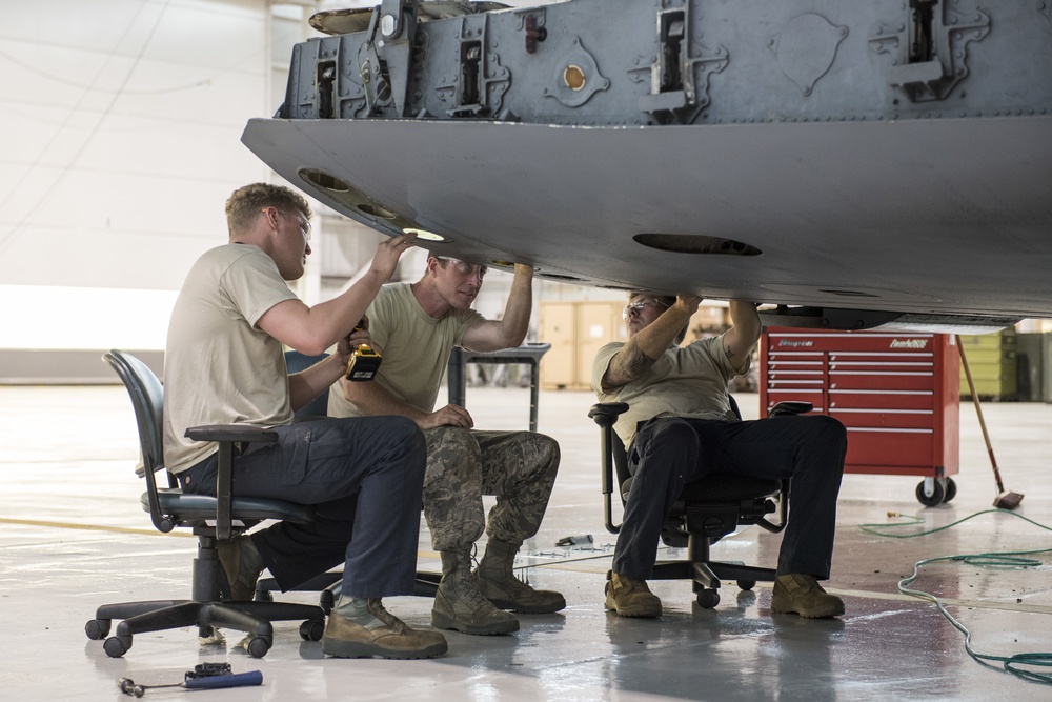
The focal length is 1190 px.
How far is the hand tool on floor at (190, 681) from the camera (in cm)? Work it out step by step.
Endpoints: (118, 684), (261, 671)
Real span ≈ 33.1 cm
Span in pixels = √((261 - 118)² + (684 - 671)²) = 144 px
Depth = focal length · real span / span in pixels = 1190 · 33.1 / 144 = 273.5 cm
